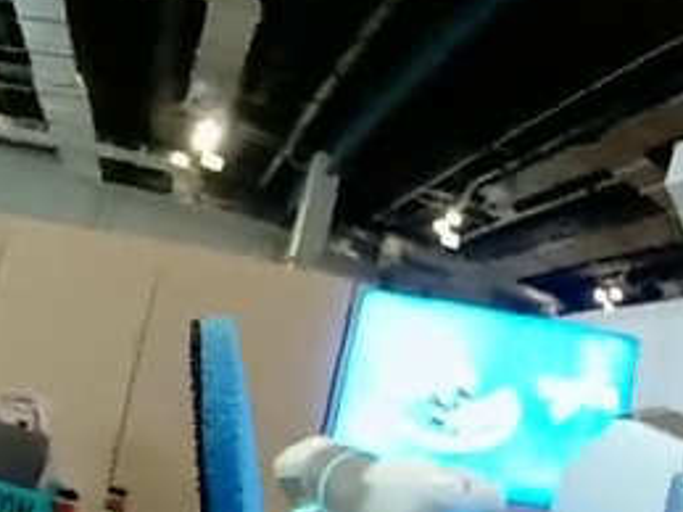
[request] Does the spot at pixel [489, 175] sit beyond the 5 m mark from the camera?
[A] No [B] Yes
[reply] [B]
